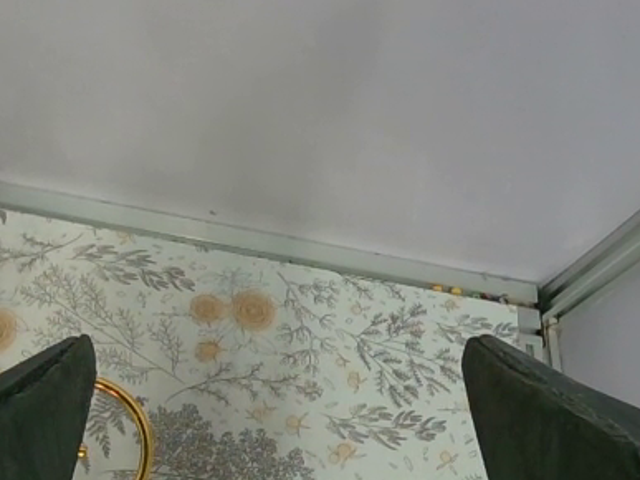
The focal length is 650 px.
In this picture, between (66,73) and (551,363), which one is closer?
(66,73)

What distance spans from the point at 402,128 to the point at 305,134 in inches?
2.95

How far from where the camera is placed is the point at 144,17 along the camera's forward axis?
41.9cm

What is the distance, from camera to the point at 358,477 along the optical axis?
1.694 feet

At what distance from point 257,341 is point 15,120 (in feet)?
0.881

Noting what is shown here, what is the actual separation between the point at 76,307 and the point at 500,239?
0.388 meters

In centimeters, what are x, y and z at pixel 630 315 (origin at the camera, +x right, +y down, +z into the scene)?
(27.7, 6.8, 58.8)

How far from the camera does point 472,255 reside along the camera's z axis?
647 millimetres

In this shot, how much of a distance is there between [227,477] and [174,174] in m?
0.256

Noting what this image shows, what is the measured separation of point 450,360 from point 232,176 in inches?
10.12

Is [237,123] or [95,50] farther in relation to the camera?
[237,123]

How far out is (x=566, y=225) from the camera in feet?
1.956

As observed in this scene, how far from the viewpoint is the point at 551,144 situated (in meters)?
0.505

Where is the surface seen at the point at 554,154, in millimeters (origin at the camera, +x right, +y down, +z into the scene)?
(181, -65, 514)

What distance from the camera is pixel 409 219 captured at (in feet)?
1.973

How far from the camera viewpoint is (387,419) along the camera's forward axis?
548mm

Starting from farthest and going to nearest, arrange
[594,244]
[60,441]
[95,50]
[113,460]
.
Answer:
1. [594,244]
2. [113,460]
3. [95,50]
4. [60,441]

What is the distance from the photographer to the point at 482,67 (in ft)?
1.449

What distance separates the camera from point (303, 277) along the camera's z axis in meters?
0.599

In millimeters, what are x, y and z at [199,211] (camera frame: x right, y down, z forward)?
(-114, -27, 605)

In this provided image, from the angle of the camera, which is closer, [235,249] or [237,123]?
[237,123]

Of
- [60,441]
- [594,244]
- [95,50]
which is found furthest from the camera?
[594,244]

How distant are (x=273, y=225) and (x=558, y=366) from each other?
1.040 ft
